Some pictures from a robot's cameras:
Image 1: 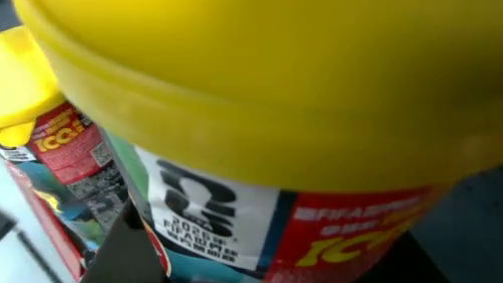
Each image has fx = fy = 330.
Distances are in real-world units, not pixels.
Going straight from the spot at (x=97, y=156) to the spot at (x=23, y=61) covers 6 cm.
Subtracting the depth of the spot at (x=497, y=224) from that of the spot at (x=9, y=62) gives -18 cm.
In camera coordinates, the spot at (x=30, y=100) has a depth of 13 cm.
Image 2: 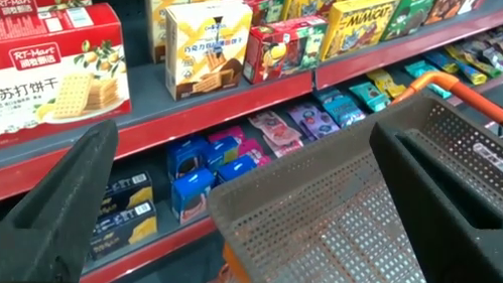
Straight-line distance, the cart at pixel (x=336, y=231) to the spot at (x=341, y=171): 13 cm.
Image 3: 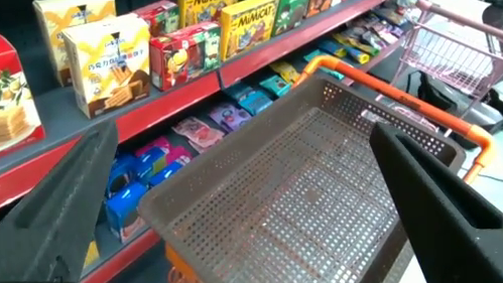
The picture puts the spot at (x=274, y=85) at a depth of 141 cm.
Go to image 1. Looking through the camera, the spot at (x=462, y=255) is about 31 cm away.
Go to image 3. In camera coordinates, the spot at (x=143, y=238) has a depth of 86 cm.
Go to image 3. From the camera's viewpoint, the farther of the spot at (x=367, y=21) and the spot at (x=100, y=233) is the spot at (x=367, y=21).
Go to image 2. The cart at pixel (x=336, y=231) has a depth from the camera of 59 cm.
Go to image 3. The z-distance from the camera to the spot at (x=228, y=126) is 119 cm.
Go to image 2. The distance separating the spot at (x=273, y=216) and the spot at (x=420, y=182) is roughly 49 cm.
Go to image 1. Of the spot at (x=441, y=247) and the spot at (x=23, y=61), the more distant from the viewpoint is the spot at (x=441, y=247).
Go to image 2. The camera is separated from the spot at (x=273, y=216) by 58 cm.
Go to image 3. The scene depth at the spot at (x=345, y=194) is 70 cm.
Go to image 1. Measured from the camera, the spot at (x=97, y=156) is 16 cm away.
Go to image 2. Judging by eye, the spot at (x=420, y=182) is 10 cm from the camera.
